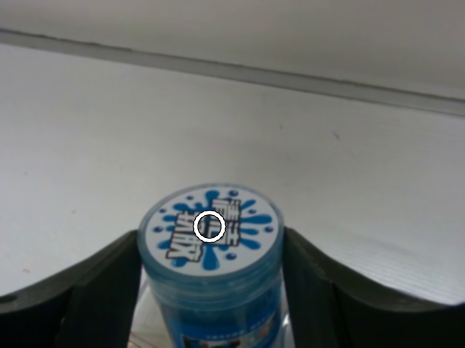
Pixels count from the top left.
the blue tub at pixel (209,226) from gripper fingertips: 2.4 centimeters
